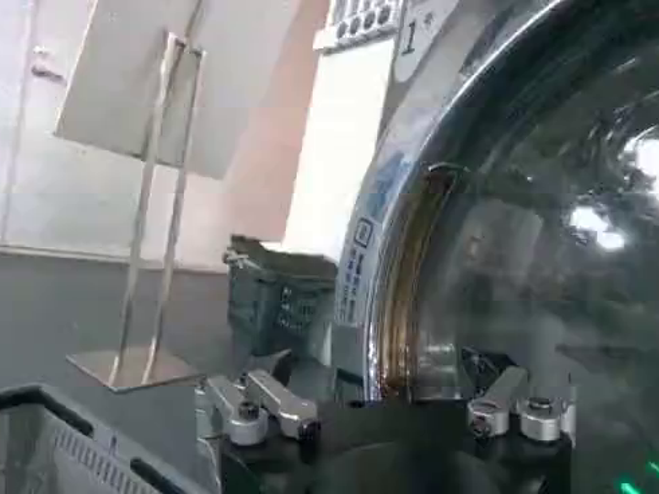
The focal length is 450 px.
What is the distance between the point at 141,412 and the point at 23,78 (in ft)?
8.333

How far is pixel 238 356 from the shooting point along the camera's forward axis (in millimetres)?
1620

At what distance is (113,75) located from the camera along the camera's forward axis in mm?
1226

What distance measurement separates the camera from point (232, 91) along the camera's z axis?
4.842 ft

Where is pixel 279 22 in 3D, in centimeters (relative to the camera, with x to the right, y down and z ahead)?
(-16.1, -73.5, 148.0)

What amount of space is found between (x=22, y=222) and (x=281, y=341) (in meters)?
2.131

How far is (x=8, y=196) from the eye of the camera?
2786mm

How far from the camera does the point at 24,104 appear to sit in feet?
9.104

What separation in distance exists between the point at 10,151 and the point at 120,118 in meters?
2.002

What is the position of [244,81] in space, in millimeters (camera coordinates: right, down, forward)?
(-275, -542, 1489)

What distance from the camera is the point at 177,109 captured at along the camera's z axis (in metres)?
1.369

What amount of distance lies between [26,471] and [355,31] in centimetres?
166.3

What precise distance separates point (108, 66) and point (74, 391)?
0.845m

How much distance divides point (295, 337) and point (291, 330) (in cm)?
3.6

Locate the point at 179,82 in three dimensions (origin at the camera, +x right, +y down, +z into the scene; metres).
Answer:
(-0.439, -0.481, 1.343)

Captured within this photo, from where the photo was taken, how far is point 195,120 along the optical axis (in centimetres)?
140.2

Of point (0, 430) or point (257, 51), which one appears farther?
point (257, 51)

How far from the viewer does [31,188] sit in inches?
111.81

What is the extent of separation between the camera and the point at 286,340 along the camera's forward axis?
1651mm
